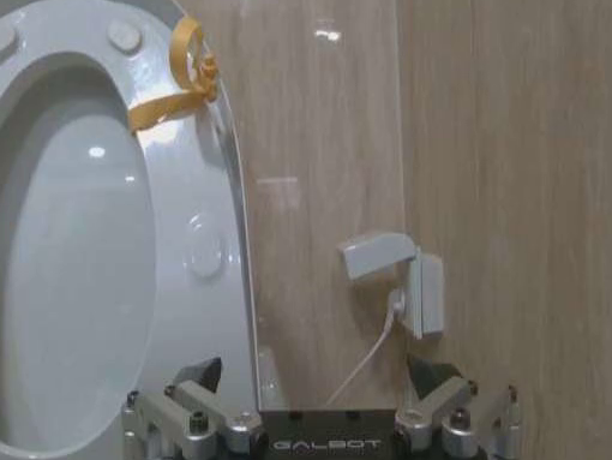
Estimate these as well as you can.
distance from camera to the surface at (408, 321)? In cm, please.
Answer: 62.0
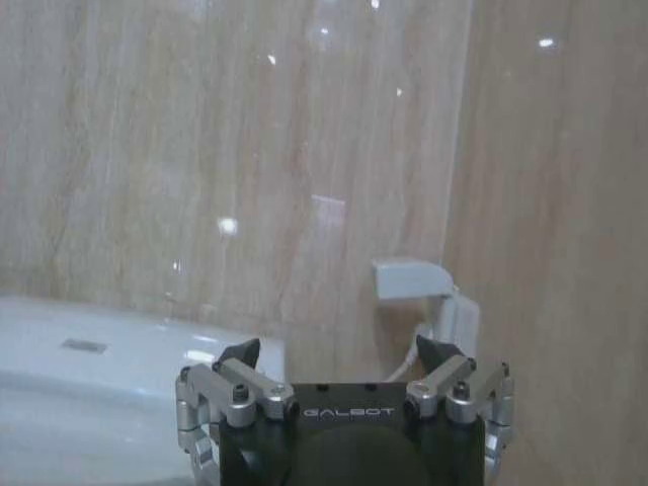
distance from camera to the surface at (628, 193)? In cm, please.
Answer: 28.3
